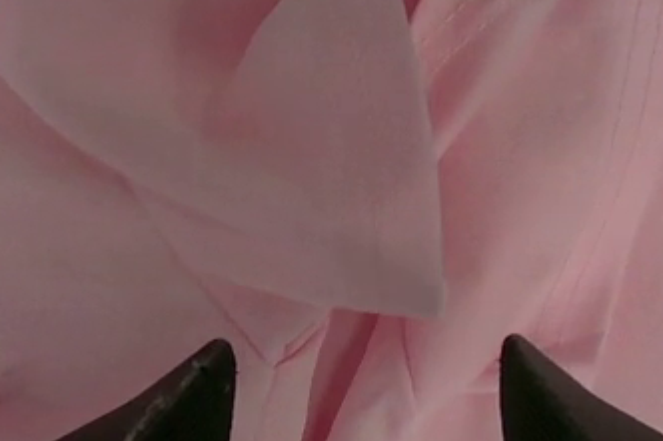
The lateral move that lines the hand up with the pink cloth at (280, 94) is 1.8 cm to the left.
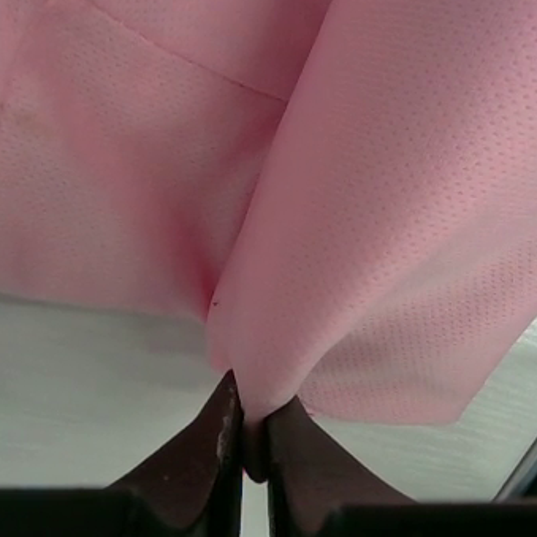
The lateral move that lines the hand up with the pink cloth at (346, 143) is 1.7 cm to the right.
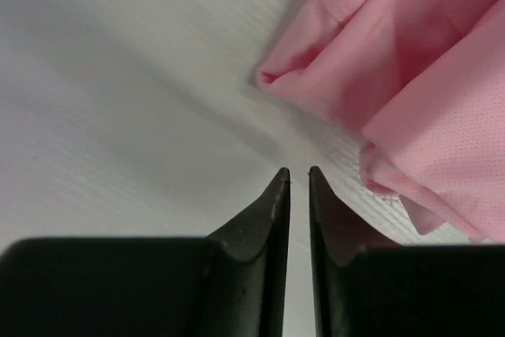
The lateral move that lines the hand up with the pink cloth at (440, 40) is 5.5 cm to the right.
